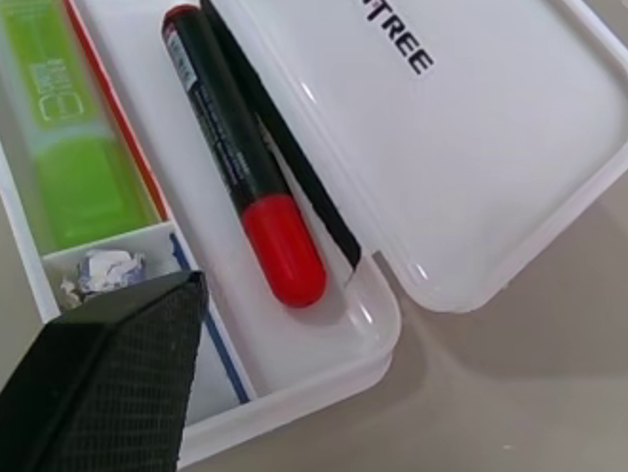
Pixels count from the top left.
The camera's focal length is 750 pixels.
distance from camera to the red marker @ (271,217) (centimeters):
22
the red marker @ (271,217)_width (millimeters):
16
